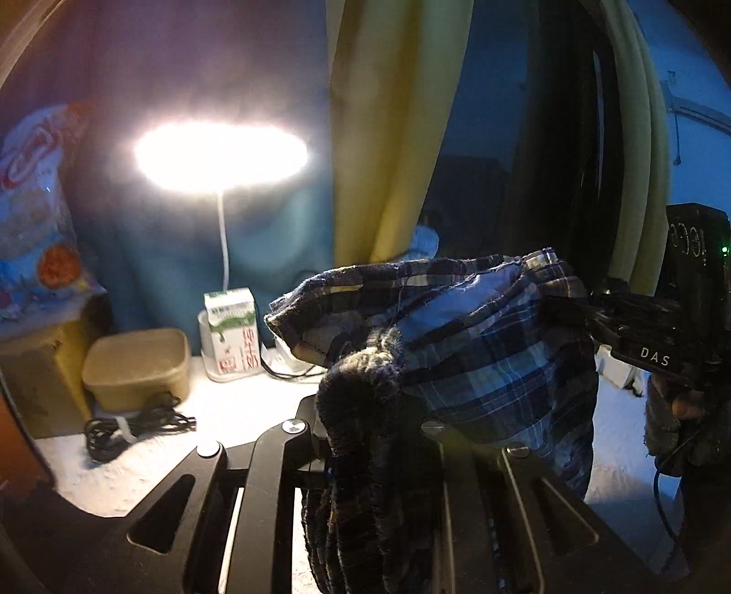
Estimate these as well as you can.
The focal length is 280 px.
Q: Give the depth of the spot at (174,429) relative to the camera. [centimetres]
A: 25.5 centimetres
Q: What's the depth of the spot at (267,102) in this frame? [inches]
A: 9.2 inches
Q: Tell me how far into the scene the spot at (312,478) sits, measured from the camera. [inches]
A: 2.8 inches
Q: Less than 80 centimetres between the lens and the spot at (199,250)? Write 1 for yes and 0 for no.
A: 1
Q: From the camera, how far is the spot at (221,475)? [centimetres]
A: 5.8 centimetres
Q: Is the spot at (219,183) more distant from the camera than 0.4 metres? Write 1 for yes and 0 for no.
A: 0
